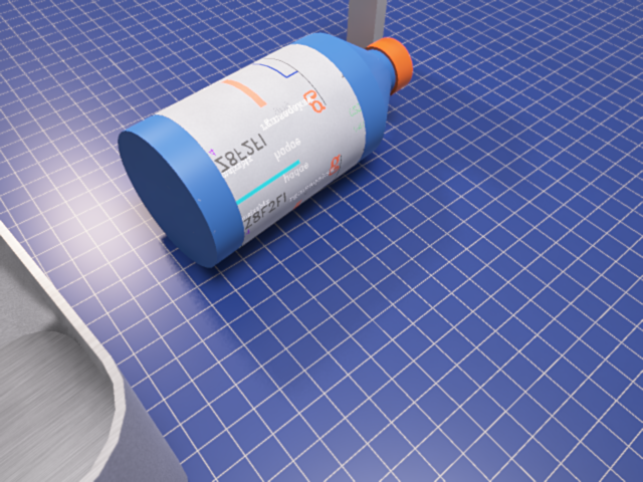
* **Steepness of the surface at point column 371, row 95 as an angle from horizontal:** 55°
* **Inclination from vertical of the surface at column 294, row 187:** 3°
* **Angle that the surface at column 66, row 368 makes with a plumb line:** 90°
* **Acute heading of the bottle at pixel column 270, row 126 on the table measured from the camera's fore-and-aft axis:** 43°
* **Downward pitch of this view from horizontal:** 51°
